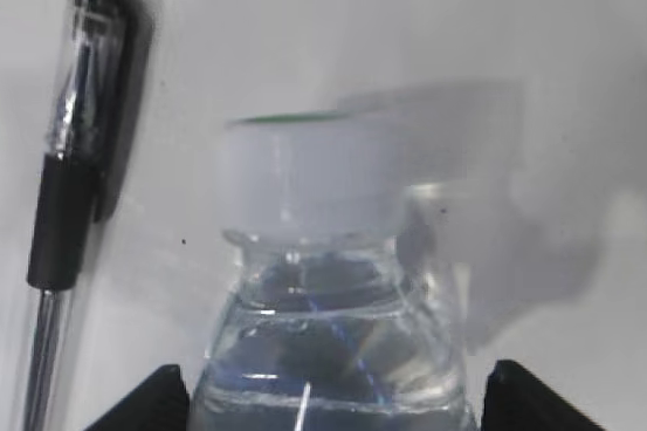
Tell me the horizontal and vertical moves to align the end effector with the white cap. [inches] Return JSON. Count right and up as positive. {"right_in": -0.1, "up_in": 1.4}
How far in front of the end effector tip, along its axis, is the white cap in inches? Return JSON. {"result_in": 1.0}
